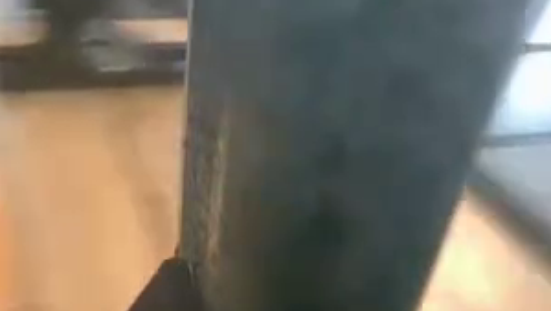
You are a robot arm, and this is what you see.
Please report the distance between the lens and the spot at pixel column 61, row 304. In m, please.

roughly 0.394 m

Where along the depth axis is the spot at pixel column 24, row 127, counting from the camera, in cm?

roughly 55.9 cm

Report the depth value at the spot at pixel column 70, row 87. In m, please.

roughly 0.641 m

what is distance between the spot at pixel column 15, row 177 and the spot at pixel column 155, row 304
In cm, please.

roughly 46.1 cm

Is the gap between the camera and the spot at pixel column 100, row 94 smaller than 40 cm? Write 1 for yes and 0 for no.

0

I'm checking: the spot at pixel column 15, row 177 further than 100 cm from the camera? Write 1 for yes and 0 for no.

0

